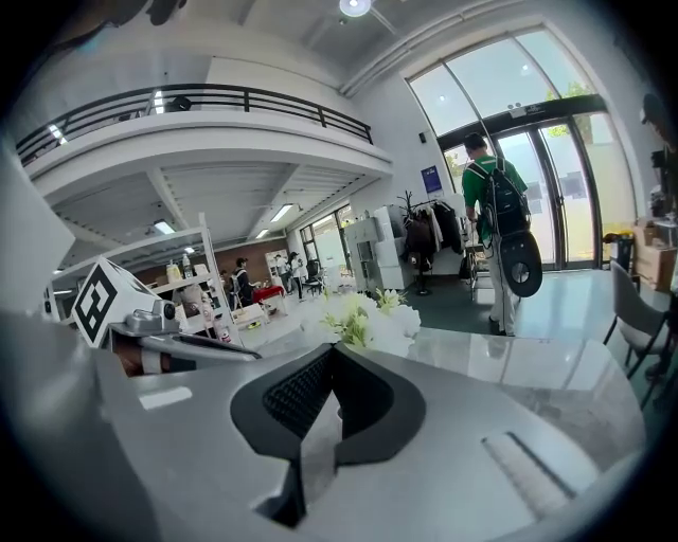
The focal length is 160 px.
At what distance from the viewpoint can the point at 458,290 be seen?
222.3 cm

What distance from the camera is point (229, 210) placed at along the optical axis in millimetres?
3269

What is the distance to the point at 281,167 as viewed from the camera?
2380 mm

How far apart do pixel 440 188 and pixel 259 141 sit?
2.94 meters

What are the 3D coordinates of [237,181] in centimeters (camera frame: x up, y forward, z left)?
(148.7, 232.9, 171.5)

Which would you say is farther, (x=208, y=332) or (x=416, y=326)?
(x=208, y=332)

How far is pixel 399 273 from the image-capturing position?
9.514 feet

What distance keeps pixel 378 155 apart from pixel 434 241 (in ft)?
6.37

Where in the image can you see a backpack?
(491, 200)

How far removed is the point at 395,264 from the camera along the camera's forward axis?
9.580 ft

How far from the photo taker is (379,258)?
317.2cm

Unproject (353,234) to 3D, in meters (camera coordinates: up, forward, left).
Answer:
(0.759, 3.647, -0.376)

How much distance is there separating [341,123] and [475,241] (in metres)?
3.21

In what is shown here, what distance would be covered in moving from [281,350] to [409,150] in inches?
148.21

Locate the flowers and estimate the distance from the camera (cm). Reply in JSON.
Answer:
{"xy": [368, 318], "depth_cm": 15.6}

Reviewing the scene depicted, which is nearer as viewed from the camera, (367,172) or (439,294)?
(439,294)

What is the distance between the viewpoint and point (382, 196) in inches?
133.58

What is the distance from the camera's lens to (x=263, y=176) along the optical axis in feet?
8.06

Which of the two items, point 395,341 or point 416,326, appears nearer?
point 395,341
